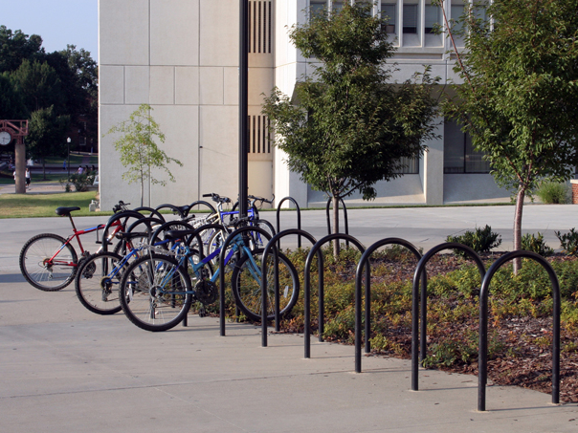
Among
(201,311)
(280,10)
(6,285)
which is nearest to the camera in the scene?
(201,311)

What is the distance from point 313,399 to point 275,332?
2083 millimetres

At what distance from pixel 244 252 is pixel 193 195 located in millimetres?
21829

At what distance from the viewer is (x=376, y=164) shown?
10.6 m

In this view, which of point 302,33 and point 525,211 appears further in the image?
point 525,211

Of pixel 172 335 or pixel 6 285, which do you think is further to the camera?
pixel 6 285

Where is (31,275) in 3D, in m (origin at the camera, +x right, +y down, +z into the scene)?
(-3.52, 0.81, 9.56)

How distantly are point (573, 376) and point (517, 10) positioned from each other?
4571 mm

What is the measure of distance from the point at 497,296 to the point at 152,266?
3764 mm

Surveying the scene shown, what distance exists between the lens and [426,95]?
1054 centimetres

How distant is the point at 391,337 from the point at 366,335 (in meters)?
0.53

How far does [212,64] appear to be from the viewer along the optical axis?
2842 cm

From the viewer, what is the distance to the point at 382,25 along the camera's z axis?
37.9 feet

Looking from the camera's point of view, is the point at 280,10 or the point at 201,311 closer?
the point at 201,311

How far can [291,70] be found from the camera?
25.6m

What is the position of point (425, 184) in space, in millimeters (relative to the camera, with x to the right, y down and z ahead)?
(5596, -1295, 27974)

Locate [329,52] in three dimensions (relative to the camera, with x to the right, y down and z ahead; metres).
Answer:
(0.62, -2.51, 10.41)

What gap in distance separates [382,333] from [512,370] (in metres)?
1.50

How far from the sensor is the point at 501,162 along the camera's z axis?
8972mm

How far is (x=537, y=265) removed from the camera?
316 inches

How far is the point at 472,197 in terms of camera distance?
2869 centimetres

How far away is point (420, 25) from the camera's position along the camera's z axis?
25363 mm

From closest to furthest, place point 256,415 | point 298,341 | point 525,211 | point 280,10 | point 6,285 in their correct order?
point 256,415 → point 298,341 → point 6,285 → point 525,211 → point 280,10
